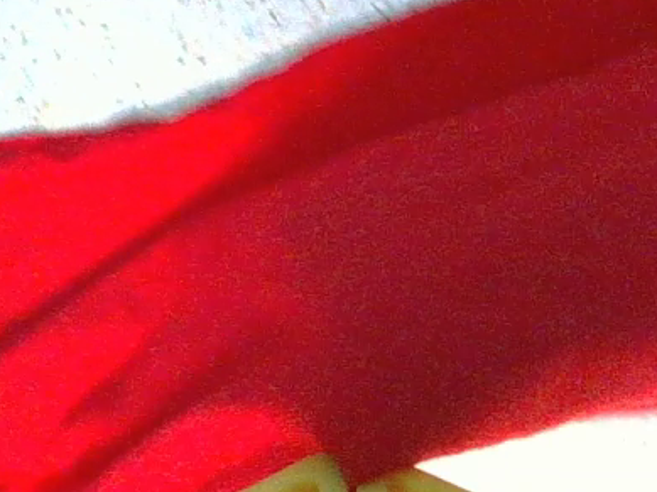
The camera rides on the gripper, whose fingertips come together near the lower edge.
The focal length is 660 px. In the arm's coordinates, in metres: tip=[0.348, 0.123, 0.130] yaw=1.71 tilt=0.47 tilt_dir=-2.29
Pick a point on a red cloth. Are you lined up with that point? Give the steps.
Red cloth: pixel (517, 212)
Spot straight below the gripper: (464, 332)
Error right in the picture ≈ 0.014 m
Error up in the picture ≈ 0.032 m
Picture right, in the arm's axes = (cos(yaw), sin(yaw)) = (cos(1.71), sin(1.71)) = (-0.139, 0.990)
Picture up, in the arm's axes = (-sin(yaw), cos(yaw)) = (-0.990, -0.139)
Move = error right × picture right + error up × picture up = 0.014 × (-0.139, 0.990) + 0.032 × (-0.990, -0.139) = (-0.034, 0.009) m
New position = tip + move = (0.348, 0.123) + (-0.034, 0.009) = (0.314, 0.132) m
Distance to move = √((-0.034)² + 0.009²) = 0.035 m
Lined up (within 0.02 m)? 0.035 ≥ 0.02, so no
